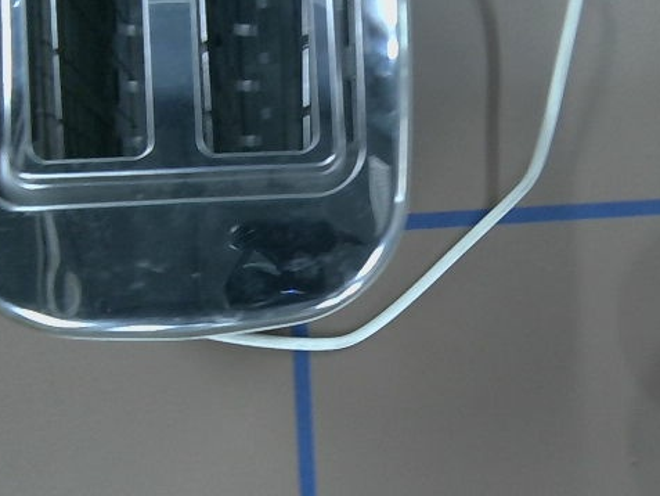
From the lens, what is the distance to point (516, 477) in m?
0.399

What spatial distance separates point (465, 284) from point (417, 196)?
64 millimetres

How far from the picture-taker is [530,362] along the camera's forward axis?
40.4 cm

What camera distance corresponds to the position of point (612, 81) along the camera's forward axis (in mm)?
418

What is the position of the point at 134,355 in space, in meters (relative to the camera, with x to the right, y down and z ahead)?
(-0.117, 0.064, 0.388)

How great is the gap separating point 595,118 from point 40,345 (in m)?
0.373

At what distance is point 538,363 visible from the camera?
40.4 cm

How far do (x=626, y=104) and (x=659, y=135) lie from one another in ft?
0.099

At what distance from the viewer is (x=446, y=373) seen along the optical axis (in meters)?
0.399

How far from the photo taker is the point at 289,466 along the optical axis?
390 millimetres

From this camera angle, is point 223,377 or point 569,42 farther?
point 569,42

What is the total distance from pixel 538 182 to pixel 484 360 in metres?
0.120

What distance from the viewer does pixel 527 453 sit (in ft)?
1.315

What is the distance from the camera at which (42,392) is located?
383mm

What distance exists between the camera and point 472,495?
1.302 ft

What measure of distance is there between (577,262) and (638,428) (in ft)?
0.381

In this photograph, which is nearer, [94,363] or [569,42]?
[94,363]

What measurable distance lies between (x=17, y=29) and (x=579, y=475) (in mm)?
390

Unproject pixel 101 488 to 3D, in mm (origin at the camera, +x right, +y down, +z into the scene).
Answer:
(-136, 143, 382)

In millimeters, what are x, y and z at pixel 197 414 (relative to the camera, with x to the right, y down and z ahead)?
(-80, 101, 388)
